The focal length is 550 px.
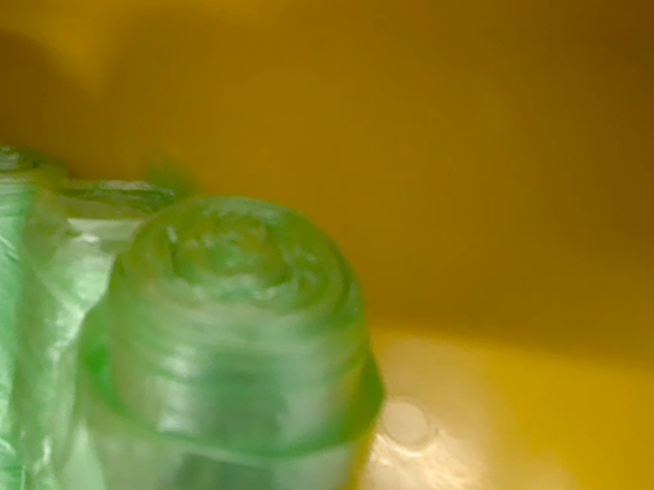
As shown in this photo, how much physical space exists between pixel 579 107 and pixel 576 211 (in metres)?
0.017

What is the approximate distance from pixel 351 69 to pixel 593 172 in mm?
46

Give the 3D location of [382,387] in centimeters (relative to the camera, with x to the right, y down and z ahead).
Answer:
(1.1, 2.8, 12.6)

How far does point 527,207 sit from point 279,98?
51 millimetres

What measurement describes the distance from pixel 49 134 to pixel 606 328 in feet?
0.412

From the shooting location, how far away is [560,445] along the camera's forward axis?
122mm

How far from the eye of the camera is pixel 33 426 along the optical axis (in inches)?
4.18

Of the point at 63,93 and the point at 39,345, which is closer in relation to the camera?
the point at 39,345

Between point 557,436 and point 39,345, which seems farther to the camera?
point 557,436

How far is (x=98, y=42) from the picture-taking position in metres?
0.116

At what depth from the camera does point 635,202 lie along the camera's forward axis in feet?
0.346

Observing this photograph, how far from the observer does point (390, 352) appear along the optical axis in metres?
0.124

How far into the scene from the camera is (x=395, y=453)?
13.1cm

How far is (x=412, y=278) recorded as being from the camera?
0.387ft

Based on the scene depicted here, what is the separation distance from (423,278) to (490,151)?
1.05 inches

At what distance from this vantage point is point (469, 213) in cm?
11.2

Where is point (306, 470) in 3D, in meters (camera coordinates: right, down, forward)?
(-0.003, 0.025, 0.068)

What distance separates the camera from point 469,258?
0.375ft

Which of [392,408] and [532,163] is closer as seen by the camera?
[532,163]

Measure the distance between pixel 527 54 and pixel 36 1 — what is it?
0.349 ft

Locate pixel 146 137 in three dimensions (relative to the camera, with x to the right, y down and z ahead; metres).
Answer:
(-0.042, -0.023, 0.121)
